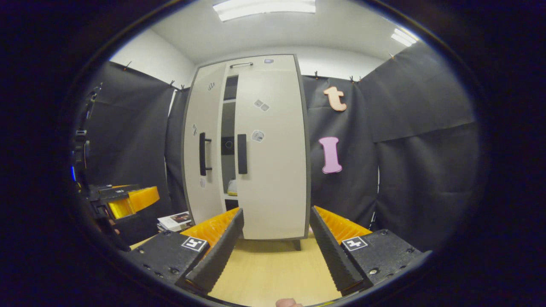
The point at (300,100) or the point at (354,126), farther from camera? Format: JSON Answer: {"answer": "point at (354,126)"}
Quick one: depth of the point at (281,223)? Use centimetres. Format: JSON Answer: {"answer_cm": 45.6}
What is the distance between the camera and the point at (311,77)? Use centimetres. Format: JSON Answer: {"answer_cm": 104.6}
How far does the point at (268,79) lie from the point of view of this shot? Use centimetres. Format: JSON Answer: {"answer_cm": 48.4}
What distance is the point at (166,212) from the camera at? Use centimetres. Format: JSON Answer: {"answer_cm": 78.0}
How much distance separates the camera from the point at (379,214)? Use centimetres. Format: JSON Answer: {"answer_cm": 76.6}
